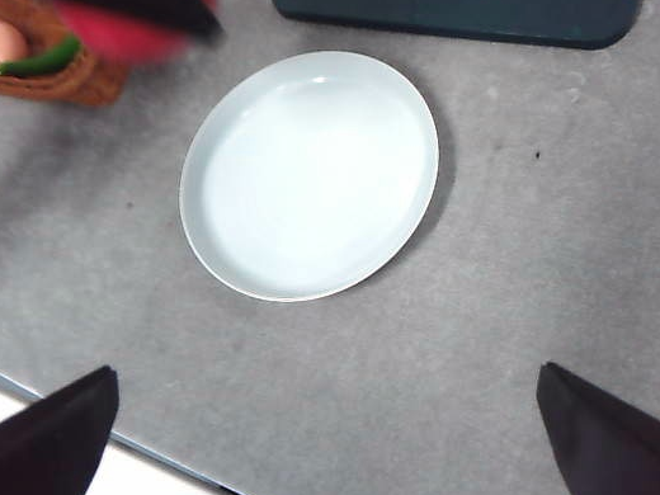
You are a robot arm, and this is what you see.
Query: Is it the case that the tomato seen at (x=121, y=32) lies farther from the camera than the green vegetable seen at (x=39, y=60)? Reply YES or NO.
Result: NO.
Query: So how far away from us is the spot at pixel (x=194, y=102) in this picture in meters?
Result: 0.462
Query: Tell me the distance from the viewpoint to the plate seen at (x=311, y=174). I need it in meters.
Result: 0.400
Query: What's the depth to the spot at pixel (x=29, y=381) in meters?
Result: 0.421
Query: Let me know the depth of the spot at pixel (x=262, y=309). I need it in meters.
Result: 0.381
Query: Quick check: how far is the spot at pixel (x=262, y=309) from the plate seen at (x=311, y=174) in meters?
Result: 0.100
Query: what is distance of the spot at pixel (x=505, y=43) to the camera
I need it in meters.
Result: 0.390
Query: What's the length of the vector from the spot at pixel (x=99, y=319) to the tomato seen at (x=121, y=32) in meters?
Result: 0.227
